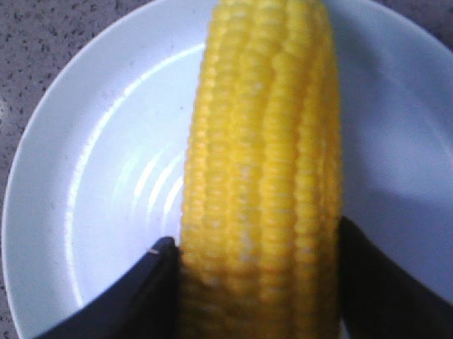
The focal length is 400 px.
Q1. What direction, left or right, puts the gripper in line with the plate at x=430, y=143? Reply in plain English.
A1. Right, I think.

Q2. Fingertips: closer than 2 inches to the corn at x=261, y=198? True or false?
A2. True.

Q3. How far above or below the gripper's pointing line is the plate in the wrist camera image in inches? Reply in plain English.
A3. About 1.0 inches up.

Q4. Distance the end effector must still advance to come level with the plate in inches? Reply in plain English.
A4. That'd be 1.3 inches.

